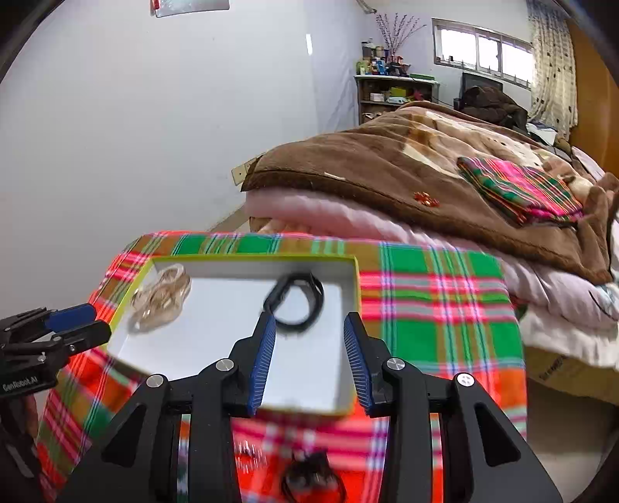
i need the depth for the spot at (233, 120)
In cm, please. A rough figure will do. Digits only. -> 98
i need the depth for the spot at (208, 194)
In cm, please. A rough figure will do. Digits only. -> 104
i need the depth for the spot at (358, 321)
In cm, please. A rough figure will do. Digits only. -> 11
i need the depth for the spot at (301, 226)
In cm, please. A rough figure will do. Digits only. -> 45
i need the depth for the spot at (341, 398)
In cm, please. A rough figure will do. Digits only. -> 17
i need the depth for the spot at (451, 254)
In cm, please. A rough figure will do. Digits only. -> 26
